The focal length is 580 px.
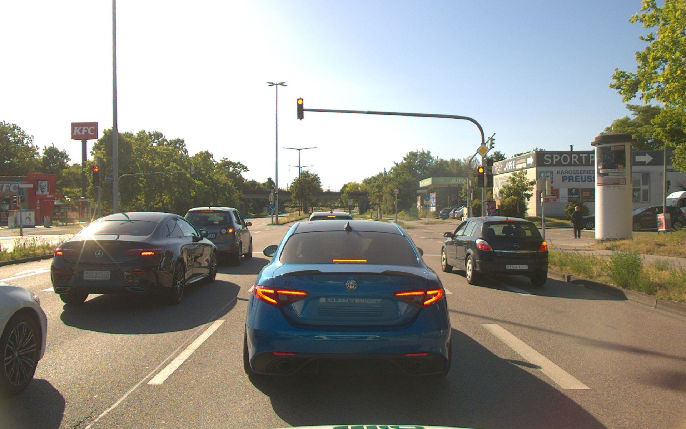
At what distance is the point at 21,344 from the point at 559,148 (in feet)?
185

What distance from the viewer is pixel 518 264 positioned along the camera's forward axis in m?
11.9

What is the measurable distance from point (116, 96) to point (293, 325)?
78.4 ft

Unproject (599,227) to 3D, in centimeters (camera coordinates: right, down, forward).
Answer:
(998, 62, 2293)

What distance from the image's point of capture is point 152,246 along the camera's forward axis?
28.3 ft

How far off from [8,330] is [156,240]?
4.18m

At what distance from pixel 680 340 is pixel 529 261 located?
192 inches

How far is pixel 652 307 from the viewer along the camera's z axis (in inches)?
385

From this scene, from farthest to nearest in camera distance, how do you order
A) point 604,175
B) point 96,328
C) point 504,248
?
1. point 604,175
2. point 504,248
3. point 96,328

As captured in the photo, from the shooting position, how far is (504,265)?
475 inches

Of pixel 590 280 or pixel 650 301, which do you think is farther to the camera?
pixel 590 280

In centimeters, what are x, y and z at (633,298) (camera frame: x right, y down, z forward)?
(531, 155, 1074)

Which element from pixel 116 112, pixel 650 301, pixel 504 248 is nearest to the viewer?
pixel 650 301

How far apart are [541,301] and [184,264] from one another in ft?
20.5

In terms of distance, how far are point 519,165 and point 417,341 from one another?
58.8m

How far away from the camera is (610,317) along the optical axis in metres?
8.81

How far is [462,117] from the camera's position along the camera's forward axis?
24796 millimetres

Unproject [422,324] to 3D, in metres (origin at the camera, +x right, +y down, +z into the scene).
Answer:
(0.58, 0.85, 4.57)

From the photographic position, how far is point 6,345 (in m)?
4.56

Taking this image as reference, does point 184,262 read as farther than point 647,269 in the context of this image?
No

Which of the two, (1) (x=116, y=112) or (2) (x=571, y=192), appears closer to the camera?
(1) (x=116, y=112)

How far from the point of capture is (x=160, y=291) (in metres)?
8.71

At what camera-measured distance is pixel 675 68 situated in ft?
46.3
